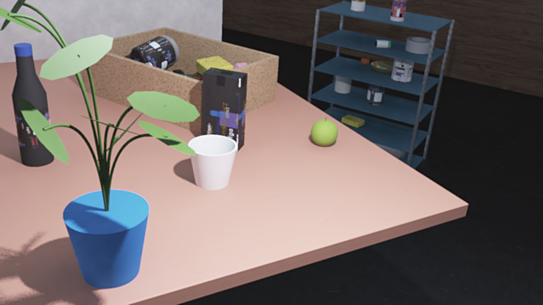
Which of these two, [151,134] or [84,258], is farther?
[84,258]

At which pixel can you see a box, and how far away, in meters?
(224, 104), 1.147 meters

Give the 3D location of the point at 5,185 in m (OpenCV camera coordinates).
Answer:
(-0.478, 0.059, 1.004)

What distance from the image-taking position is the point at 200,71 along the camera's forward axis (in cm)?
140.6

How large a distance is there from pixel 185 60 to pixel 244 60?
0.710 feet

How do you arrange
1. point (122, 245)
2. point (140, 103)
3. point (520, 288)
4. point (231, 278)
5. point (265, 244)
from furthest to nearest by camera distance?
point (520, 288) > point (265, 244) > point (231, 278) > point (122, 245) > point (140, 103)

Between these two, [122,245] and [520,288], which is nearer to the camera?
[122,245]

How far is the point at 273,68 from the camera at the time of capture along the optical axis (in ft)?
4.674

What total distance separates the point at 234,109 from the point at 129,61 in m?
0.330

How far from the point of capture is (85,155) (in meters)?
1.127

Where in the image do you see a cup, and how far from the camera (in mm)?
(213,166), 1004 mm

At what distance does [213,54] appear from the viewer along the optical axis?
1.535 metres

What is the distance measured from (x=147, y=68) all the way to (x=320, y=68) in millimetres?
1385

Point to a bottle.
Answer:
[38, 98]

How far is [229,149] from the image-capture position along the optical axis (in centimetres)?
106.1

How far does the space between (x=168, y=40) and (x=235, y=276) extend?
2.698 feet

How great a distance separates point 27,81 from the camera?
1008mm

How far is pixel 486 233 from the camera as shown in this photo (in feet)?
7.061

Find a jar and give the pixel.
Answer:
(157, 52)

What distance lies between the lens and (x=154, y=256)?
0.846 meters

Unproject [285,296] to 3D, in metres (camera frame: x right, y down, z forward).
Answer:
(0.045, 0.453, 1.748)
